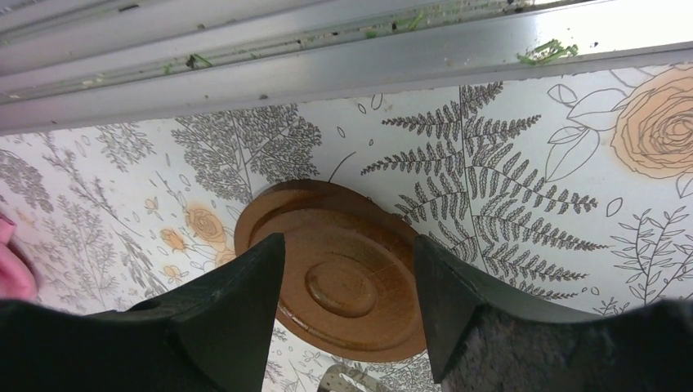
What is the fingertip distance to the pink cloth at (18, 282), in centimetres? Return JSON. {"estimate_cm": 37.1}
